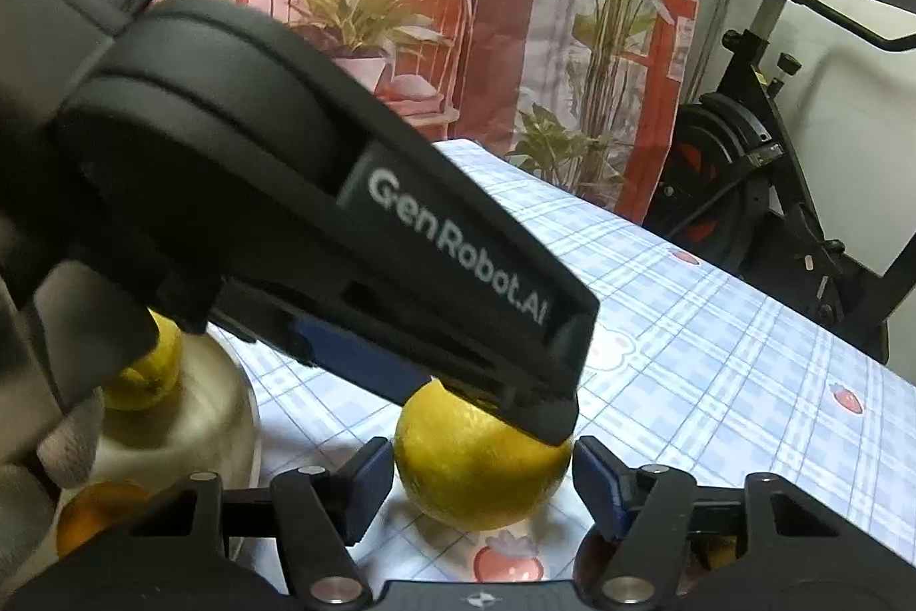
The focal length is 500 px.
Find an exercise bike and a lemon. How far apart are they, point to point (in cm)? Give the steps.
Exercise bike: at (731, 150), depth: about 94.5 cm
Lemon: at (471, 472), depth: about 12.3 cm
Difference across the image: about 69.0 cm
Depth difference = 94.5 - 12.3 = 82.2 cm
Total distance = sqrt(difference across the image^2 + depth difference^2) = sqrt(69.0^2 + 82.2^2) = 107.3 cm
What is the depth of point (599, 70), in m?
0.870
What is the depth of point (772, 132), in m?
0.864
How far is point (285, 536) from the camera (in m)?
0.069
